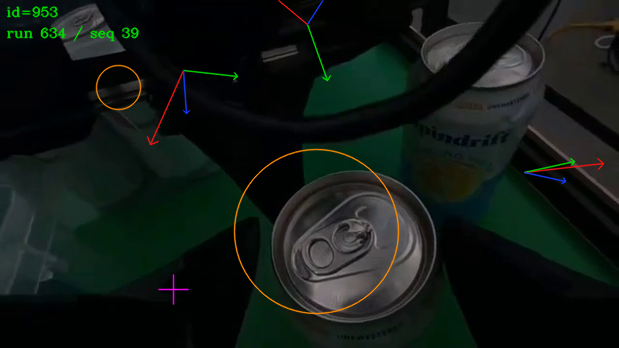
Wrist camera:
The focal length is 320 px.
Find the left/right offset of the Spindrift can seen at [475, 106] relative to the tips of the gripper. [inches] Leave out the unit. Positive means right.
+2.5
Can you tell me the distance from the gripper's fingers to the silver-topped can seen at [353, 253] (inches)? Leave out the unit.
0.4
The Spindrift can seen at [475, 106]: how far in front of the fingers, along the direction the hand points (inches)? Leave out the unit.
1.9
